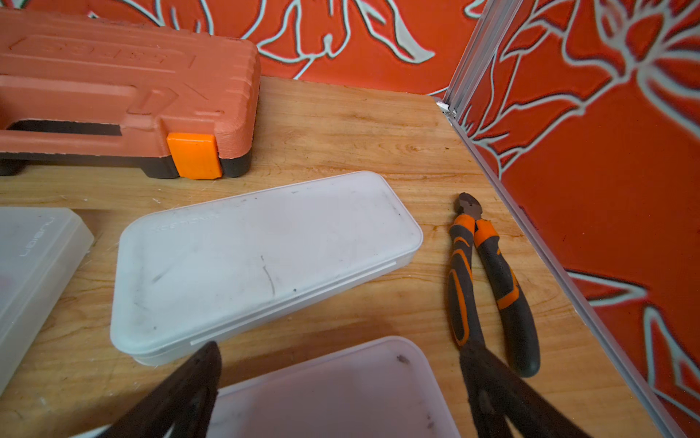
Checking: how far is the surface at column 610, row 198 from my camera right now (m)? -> about 0.240 m
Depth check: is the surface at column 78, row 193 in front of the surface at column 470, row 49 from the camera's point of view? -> yes
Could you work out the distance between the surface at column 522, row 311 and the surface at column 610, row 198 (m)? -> about 0.163 m
